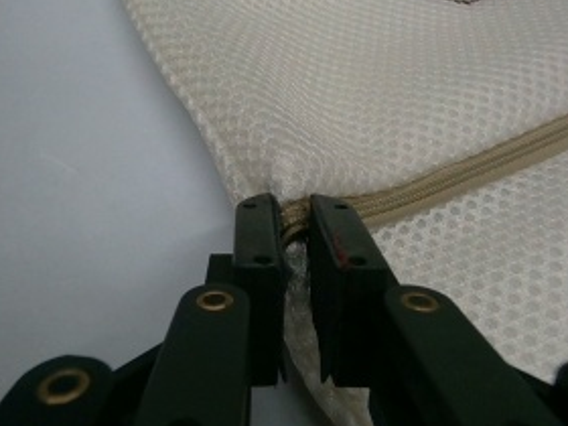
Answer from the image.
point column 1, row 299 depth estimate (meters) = 0.107
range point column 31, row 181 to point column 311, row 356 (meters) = 0.096
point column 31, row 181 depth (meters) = 0.125
